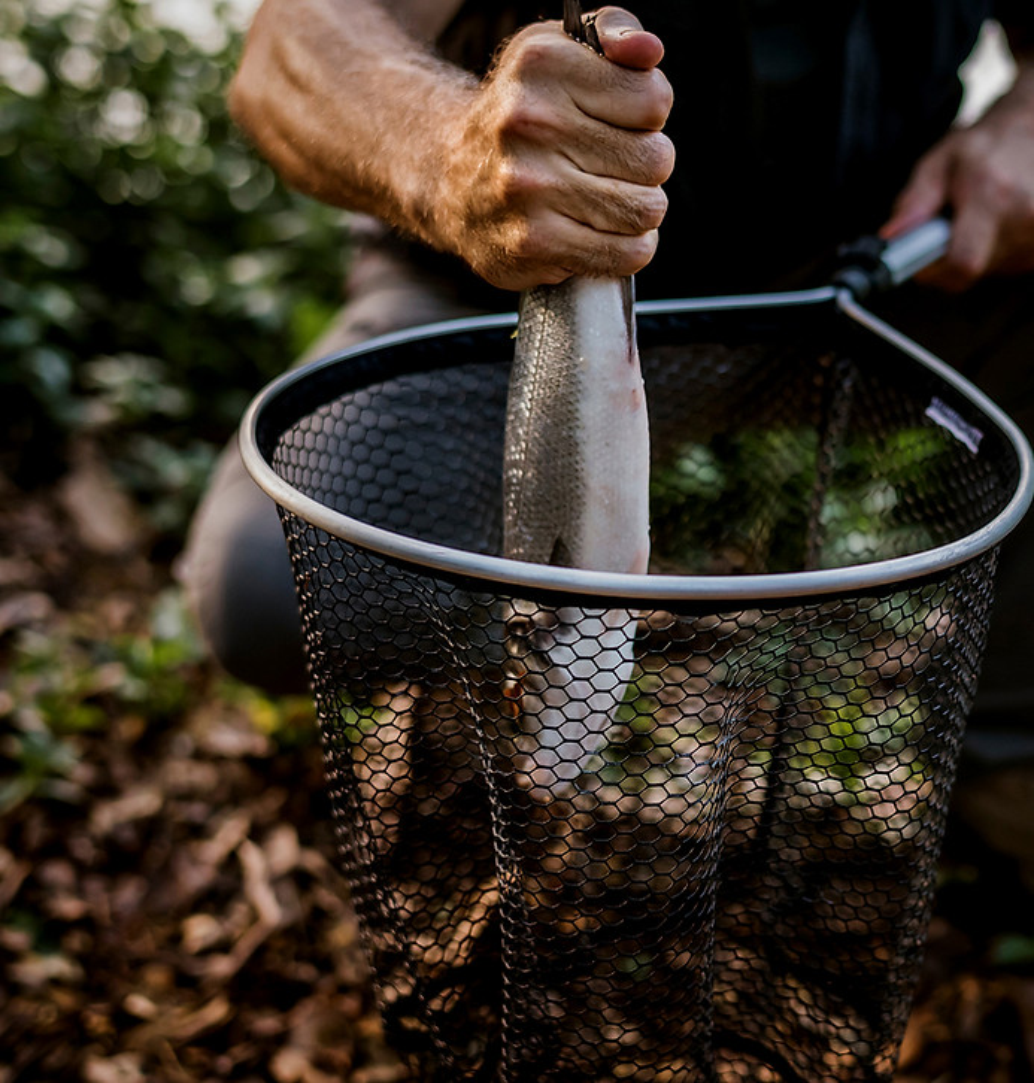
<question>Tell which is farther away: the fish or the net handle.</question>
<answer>the net handle</answer>
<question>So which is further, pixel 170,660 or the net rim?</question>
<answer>pixel 170,660</answer>
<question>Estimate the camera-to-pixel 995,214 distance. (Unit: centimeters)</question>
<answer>86 cm</answer>
